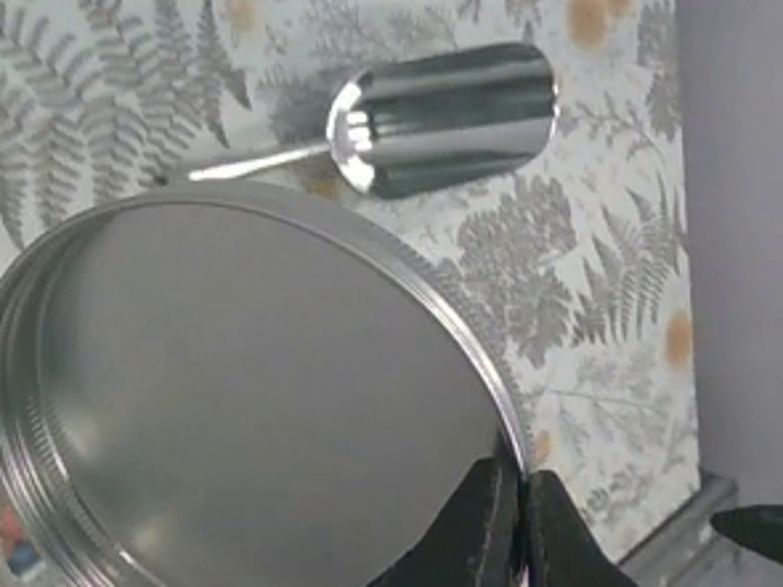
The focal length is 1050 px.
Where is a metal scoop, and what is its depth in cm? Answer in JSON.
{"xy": [441, 123], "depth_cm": 42.8}
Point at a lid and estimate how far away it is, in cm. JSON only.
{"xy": [240, 397], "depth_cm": 14.3}
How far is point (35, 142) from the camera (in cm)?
33.8
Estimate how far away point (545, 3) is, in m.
0.564
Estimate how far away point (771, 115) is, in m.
0.706
